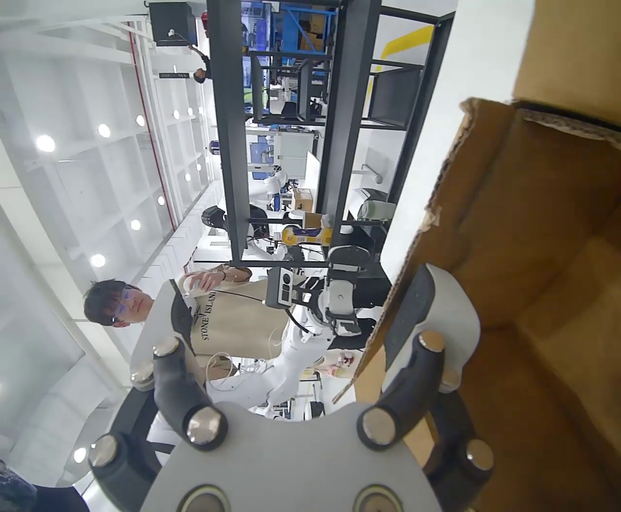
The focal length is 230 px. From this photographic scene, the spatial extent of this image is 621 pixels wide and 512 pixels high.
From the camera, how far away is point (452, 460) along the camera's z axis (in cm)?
6.3

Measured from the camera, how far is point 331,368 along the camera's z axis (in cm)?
146.4

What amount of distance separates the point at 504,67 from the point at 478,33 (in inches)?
3.69

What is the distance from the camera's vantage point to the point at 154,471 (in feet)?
0.198

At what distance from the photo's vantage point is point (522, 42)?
0.810 feet

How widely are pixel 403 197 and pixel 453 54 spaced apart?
0.287m

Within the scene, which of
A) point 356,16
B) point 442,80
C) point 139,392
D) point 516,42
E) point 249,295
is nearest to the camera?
point 139,392

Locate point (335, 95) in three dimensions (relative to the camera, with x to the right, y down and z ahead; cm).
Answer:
(9.6, -54.3, 75.5)

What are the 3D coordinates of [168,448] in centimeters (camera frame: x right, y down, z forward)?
(-24.9, 34.5, 39.8)

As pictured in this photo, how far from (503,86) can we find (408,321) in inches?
15.69

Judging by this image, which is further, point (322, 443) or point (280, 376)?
point (280, 376)

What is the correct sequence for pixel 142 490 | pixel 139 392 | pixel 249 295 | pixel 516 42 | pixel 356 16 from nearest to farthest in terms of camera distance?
pixel 142 490
pixel 139 392
pixel 516 42
pixel 356 16
pixel 249 295

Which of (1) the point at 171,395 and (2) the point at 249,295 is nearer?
(1) the point at 171,395

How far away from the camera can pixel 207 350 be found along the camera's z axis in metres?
0.874

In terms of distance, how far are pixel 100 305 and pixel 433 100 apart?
1.212 m

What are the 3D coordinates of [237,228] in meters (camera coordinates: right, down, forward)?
(-0.215, -0.082, 0.713)

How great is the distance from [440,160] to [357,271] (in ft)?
0.893

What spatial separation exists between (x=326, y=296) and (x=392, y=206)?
2.411 feet

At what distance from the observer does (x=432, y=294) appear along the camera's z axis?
83 millimetres

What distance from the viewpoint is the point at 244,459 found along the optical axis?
5.3cm

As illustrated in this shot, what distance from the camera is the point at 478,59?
12.54 inches

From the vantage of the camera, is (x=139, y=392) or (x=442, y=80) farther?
(x=442, y=80)

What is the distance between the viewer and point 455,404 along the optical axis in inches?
2.93
